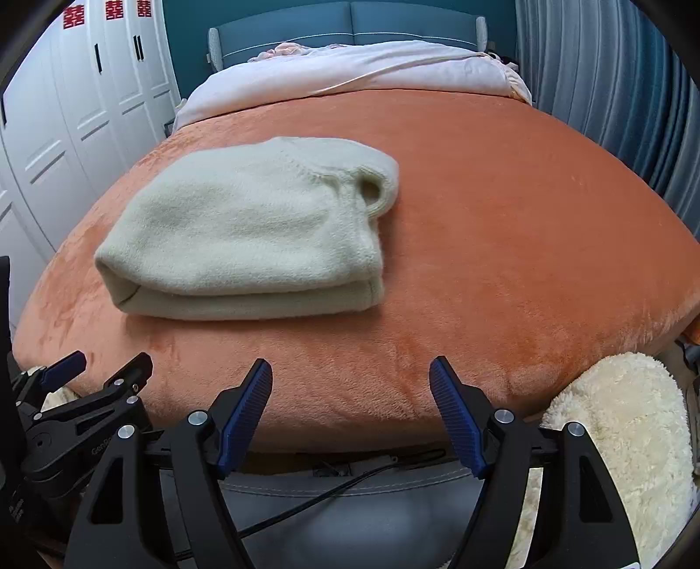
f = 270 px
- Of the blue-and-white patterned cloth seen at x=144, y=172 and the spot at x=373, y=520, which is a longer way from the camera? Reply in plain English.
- There isn't a blue-and-white patterned cloth in this view.
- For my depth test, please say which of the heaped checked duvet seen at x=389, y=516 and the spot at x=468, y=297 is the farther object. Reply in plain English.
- This photo doesn't show any heaped checked duvet.
